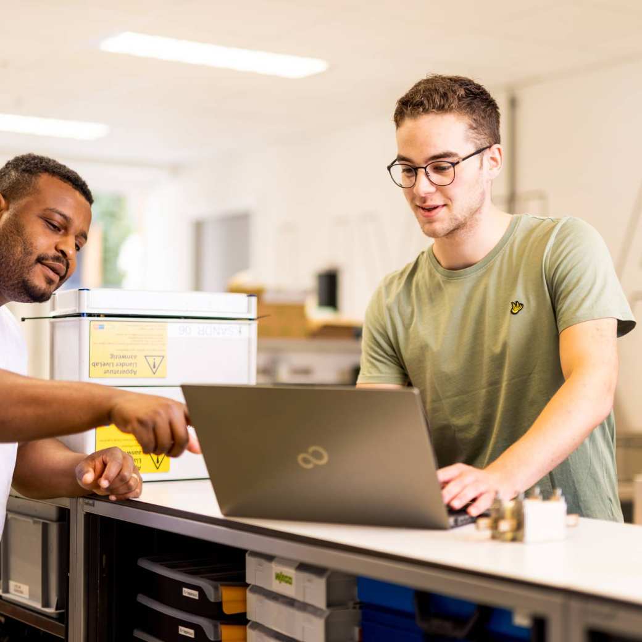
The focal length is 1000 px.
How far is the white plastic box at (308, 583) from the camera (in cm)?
143.2
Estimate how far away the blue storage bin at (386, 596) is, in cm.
136.9
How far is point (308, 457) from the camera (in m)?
1.319
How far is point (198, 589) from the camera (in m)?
1.721
